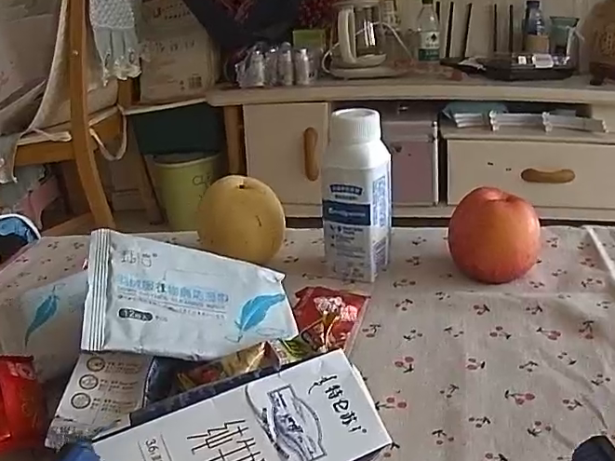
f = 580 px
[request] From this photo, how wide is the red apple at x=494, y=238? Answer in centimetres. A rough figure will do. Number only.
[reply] 7
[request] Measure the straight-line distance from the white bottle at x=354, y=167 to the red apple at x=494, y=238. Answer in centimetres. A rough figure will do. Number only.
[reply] 12
